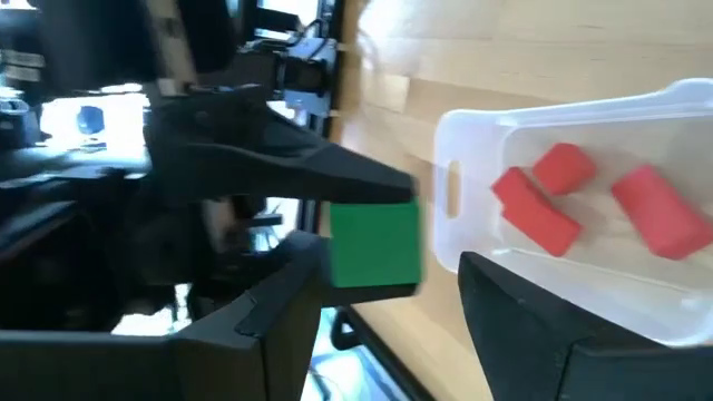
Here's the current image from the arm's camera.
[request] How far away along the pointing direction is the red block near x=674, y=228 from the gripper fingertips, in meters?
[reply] 0.11 m
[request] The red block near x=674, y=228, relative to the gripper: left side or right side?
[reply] Right
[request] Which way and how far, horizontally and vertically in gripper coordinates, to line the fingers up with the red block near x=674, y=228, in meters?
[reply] Right: 0.19 m, down: 0.04 m
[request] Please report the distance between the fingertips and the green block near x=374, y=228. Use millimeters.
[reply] 17 mm
